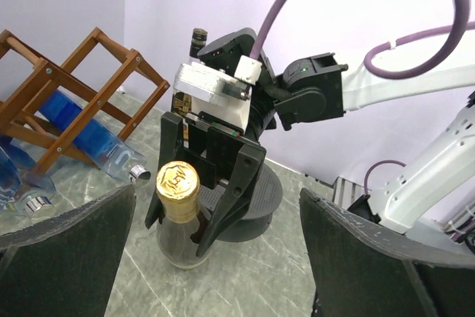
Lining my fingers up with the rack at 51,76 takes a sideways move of 10.0in to the left.
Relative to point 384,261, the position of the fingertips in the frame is higher.
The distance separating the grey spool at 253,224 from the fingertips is 15.7in.
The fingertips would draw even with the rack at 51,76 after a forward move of 10.6in.
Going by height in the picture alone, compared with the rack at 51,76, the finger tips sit lower.
